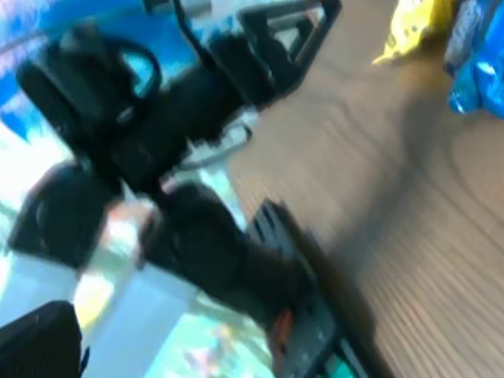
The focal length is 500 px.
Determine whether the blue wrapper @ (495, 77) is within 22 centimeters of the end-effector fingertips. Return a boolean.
False

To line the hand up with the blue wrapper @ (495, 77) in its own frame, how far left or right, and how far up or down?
Right: 12.6 centimeters, down: 2.6 centimeters

